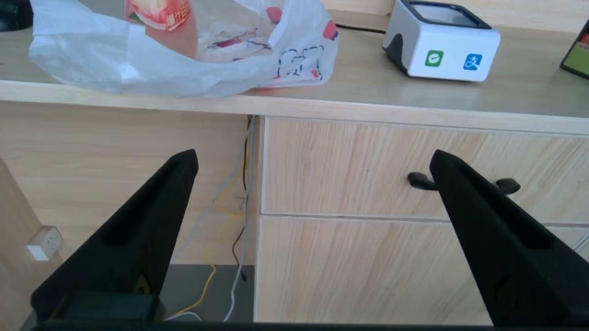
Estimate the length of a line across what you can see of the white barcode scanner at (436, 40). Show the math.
Real size ≈ 12.9 cm
Edge pixels: (386, 35), (498, 47)
Apparent size = sqrt((498 - 386)^2 + (47 - 35)^2) = 113 px
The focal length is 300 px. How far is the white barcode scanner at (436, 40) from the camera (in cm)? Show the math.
Distance from the camera = focal length * real size / apparent size = 300 * 12.9 / 113 = 34.2 cm
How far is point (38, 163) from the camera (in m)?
0.828
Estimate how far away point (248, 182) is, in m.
0.867
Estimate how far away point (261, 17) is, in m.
0.412
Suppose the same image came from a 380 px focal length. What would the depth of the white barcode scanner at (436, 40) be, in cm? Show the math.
Distance from the camera = focal length * real size / apparent size = 380 * 12.9 / 113 = 43.4 cm
